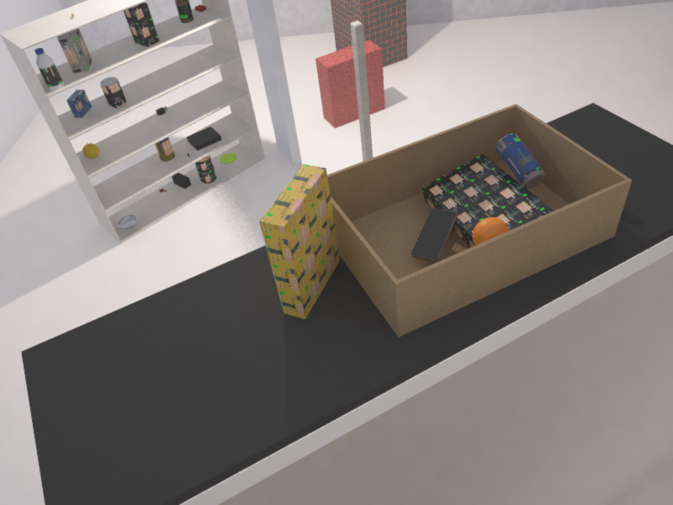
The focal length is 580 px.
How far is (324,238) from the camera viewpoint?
1.313m

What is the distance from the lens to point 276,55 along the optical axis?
8.392 feet

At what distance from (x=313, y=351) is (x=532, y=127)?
823 millimetres

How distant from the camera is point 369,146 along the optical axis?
111.19 inches

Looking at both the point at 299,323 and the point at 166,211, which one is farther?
the point at 166,211

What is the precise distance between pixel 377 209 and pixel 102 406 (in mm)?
816

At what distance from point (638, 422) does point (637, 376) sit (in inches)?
10.88

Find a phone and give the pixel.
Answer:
(434, 234)

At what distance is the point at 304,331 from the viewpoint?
4.229 feet

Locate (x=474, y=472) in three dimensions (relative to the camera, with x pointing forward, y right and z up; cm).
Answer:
(94.4, 22.6, -36.0)

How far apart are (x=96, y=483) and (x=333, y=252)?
0.690 metres

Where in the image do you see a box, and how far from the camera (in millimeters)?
[483,197], 1439 millimeters

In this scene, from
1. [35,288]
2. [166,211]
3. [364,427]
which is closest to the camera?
[364,427]

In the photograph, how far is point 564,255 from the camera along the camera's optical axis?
1347mm

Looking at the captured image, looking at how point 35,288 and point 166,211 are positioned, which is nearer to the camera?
point 35,288

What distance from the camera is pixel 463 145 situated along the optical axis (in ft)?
5.059

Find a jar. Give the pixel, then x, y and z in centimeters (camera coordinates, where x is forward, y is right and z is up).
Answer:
(520, 161), at (141.3, 45.0, 22.4)

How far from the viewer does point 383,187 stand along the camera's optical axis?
1507 mm

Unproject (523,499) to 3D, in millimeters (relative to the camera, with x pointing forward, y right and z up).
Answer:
(1184, 384, -507)

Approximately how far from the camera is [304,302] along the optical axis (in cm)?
128.9
